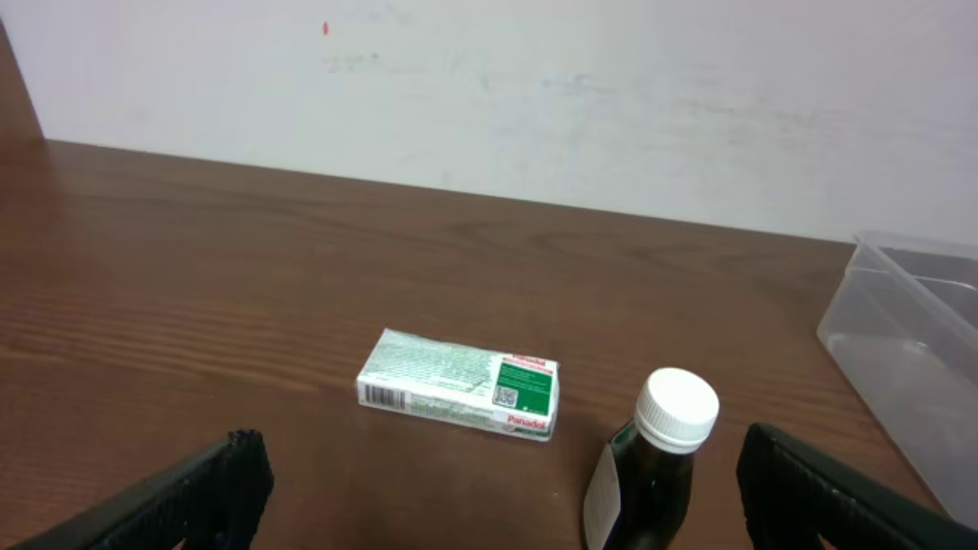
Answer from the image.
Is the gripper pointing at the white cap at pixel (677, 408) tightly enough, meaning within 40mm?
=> no
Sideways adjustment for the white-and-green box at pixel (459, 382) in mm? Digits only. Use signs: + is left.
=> 21
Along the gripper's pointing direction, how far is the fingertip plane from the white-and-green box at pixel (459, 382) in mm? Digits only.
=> 174
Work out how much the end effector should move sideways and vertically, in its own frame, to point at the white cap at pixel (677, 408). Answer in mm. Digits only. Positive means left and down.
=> [-73, 60]
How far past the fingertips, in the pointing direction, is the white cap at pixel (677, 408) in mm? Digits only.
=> 81
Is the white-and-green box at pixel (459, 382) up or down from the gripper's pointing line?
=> down
